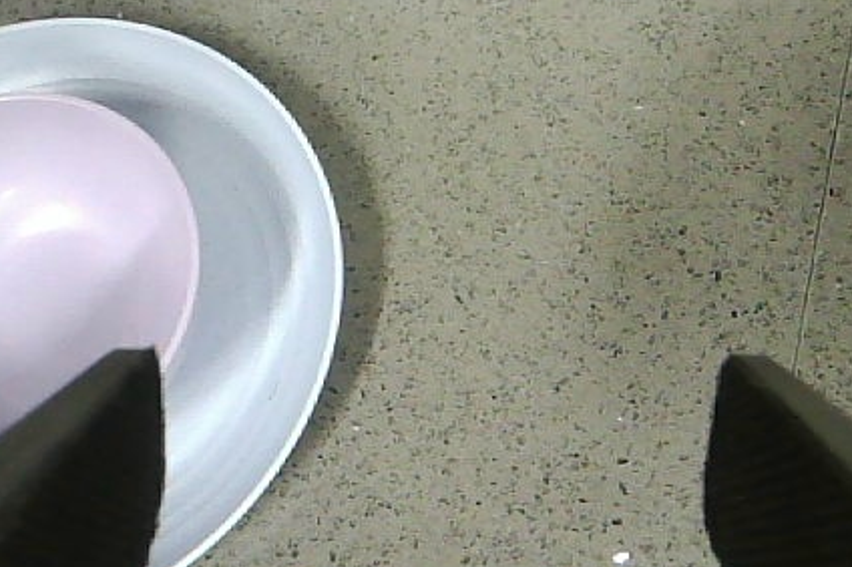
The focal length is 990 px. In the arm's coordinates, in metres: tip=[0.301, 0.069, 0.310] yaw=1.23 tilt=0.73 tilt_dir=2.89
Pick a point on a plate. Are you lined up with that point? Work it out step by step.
Plate: pixel (250, 368)
Spot straight below the gripper: (483, 503)
Error right in the picture ≈ -0.085 m
Error up in the picture ≈ 0.045 m
Picture right, in the arm's axes = (cos(yaw), sin(yaw)) = (cos(1.23), sin(1.23)) = (0.334, 0.942)
Picture up, in the arm's axes = (-sin(yaw), cos(yaw)) = (-0.942, 0.334)
Move = error right × picture right + error up × picture up = -0.085 × (0.334, 0.942) + 0.045 × (-0.942, 0.334) = (-0.071, -0.065) m
New position = tip + move = (0.301, 0.069) + (-0.071, -0.065) = (0.230, 0.004) m
Length of the move = √((-0.071)² + (-0.065)²) = 0.096 m
Lined up (within 0.02 m)? 0.096 ≥ 0.02, so no
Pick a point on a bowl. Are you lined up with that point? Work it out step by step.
Bowl: pixel (13, 242)
Spot straight below the gripper: (483, 503)
Error right in the picture ≈ -0.178 m
Error up in the picture ≈ 0.093 m
Picture right, in the arm's axes = (cos(yaw), sin(yaw)) = (cos(1.23), sin(1.23)) = (0.334, 0.942)
Picture up, in the arm's axes = (-sin(yaw), cos(yaw)) = (-0.942, 0.334)
Move = error right × picture right + error up × picture up = -0.178 × (0.334, 0.942) + 0.093 × (-0.942, 0.334) = (-0.147, -0.137) m
New position = tip + move = (0.301, 0.069) + (-0.147, -0.137) = (0.154, -0.068) m
Length of the move = √((-0.147)² + (-0.137)²) = 0.201 m
Lined up (within 0.02 m)? 0.201 ≥ 0.02, so no
